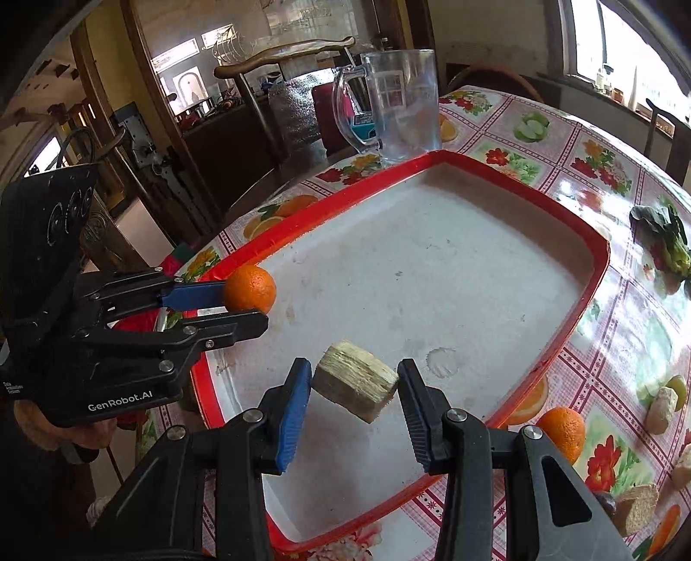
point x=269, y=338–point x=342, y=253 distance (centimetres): 9.1
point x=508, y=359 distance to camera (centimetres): 13.8
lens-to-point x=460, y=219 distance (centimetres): 21.5
